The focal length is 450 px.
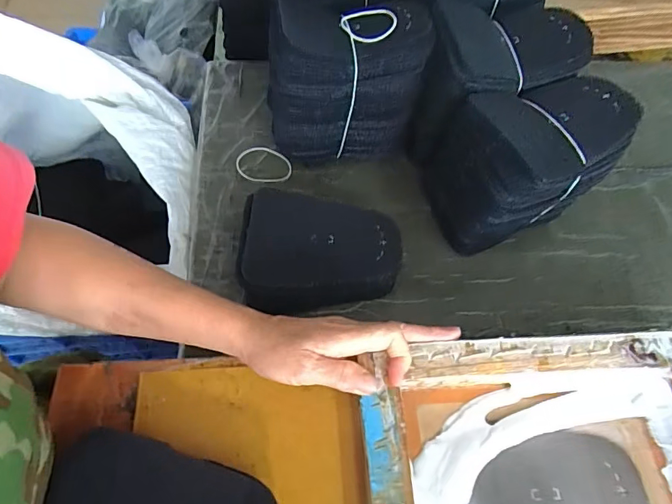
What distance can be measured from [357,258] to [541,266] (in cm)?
21.6

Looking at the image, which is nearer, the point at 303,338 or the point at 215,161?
the point at 303,338

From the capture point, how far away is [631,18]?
65.5 centimetres

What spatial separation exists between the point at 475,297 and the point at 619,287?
0.519 ft

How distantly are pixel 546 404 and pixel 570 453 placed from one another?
0.037 meters

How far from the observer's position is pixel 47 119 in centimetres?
69.4

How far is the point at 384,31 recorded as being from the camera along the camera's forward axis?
41.6 centimetres

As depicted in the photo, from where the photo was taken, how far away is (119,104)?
1.740ft

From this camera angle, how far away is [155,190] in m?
0.475

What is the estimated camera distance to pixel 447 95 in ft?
1.415

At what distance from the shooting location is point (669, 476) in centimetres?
34.6

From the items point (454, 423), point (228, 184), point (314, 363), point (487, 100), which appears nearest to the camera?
point (314, 363)

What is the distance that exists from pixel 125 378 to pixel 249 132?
31.4 cm

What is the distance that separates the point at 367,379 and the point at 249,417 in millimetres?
100

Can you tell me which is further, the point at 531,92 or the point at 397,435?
the point at 531,92

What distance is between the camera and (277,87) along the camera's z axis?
40.1cm

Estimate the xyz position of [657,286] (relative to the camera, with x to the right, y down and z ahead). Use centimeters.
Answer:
(33.9, 3.6, 49.2)

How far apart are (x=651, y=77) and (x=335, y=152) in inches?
18.33

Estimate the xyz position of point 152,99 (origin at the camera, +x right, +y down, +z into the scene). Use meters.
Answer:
(-0.228, -0.189, 0.546)

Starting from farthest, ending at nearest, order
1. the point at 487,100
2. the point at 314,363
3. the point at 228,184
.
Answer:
the point at 228,184, the point at 487,100, the point at 314,363

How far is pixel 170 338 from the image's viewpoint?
35.4 cm

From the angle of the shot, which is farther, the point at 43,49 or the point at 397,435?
the point at 43,49

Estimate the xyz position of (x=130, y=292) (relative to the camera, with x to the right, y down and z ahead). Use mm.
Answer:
(-158, 31, 338)
